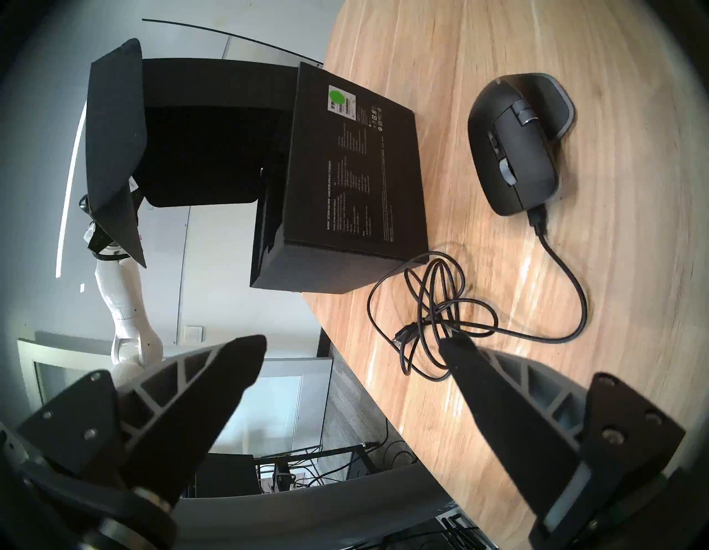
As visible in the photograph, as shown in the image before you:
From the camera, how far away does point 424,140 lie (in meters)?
0.311

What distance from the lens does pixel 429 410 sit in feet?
0.830

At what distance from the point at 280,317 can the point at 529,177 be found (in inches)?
85.85

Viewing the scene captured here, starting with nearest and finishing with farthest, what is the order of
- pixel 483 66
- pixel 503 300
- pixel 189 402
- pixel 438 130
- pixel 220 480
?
pixel 189 402 < pixel 503 300 < pixel 483 66 < pixel 438 130 < pixel 220 480

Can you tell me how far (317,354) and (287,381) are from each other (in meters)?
0.340

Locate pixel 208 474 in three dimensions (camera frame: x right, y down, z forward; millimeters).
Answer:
(-652, 945, 1050)

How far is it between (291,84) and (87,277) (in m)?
2.186

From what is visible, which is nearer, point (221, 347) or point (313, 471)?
point (221, 347)

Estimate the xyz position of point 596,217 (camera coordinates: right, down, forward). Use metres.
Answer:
(0.153, -0.031, 0.145)

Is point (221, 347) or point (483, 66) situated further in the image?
point (483, 66)

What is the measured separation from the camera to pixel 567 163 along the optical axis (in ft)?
0.534

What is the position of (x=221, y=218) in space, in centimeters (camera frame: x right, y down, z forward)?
(-94.0, -35.7, 189.6)

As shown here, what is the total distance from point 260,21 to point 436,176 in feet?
7.117

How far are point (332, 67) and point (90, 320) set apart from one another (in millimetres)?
2190

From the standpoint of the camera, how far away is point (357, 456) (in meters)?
1.441

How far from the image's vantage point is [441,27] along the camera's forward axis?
0.968ft

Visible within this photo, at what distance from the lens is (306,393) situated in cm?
227.0

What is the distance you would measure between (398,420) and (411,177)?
10.90 inches

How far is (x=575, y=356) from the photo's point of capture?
147 millimetres

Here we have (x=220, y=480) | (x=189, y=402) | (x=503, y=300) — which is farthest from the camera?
(x=220, y=480)

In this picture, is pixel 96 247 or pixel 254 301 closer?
pixel 96 247

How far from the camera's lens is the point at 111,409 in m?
0.049

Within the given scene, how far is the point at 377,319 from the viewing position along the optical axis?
1.177ft
